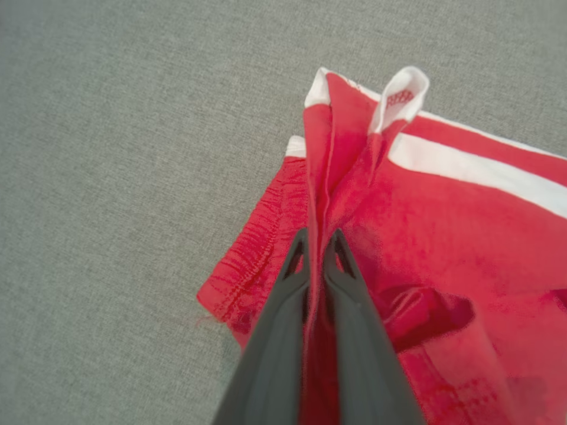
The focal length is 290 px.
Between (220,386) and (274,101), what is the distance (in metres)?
0.161

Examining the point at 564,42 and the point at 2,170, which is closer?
the point at 564,42

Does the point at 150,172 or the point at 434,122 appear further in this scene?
the point at 150,172

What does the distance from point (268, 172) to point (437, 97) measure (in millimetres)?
109

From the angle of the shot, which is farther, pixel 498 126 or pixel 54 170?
pixel 54 170

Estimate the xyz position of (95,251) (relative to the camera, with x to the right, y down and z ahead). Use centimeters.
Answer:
(-11.0, 2.3, 18.0)

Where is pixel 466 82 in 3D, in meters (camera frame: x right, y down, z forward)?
(0.110, -0.078, 0.164)

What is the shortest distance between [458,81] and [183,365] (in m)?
0.228

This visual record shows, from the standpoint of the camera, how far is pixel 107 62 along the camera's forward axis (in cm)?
19.7

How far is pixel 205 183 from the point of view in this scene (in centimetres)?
17.4

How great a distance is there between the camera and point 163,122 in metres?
0.184

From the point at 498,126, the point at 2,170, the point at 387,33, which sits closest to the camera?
the point at 498,126

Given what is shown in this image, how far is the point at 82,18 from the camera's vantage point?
0.680 feet

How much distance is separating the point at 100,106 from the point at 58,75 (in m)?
0.043

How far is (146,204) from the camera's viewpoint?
178mm

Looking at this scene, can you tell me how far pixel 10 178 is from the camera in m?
0.197

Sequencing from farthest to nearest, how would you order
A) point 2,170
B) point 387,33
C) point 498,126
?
point 2,170, point 387,33, point 498,126

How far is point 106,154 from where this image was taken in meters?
0.187

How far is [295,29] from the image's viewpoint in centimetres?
18.4

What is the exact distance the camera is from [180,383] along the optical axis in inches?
6.43

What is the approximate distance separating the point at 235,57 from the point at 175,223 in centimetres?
10.9

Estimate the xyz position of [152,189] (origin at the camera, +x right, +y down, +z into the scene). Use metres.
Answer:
(-0.077, -0.013, 0.179)

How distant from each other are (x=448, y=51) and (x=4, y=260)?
307mm
